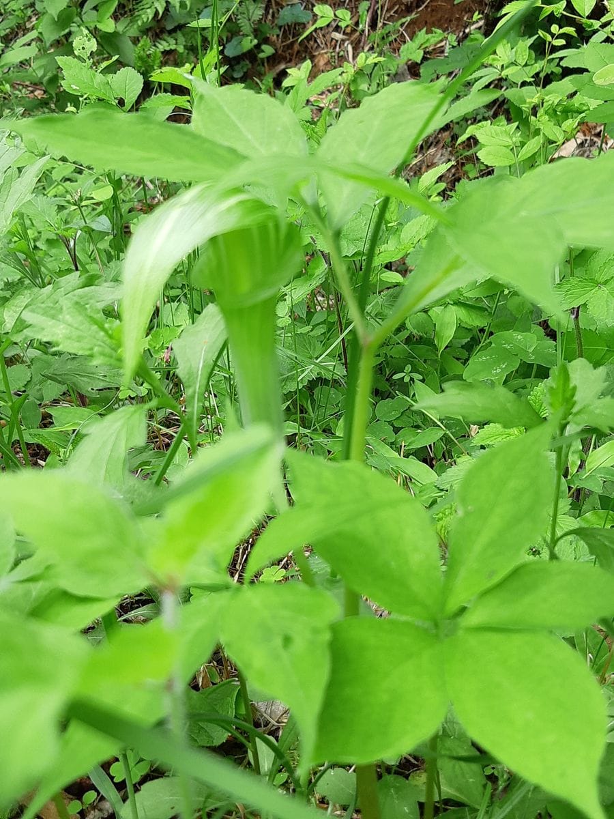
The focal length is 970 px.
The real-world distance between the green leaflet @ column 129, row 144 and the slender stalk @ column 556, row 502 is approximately two hundred fifty-seven millimetres.
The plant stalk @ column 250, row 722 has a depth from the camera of five hundred eighteen millimetres.
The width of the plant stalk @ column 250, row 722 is four millimetres.
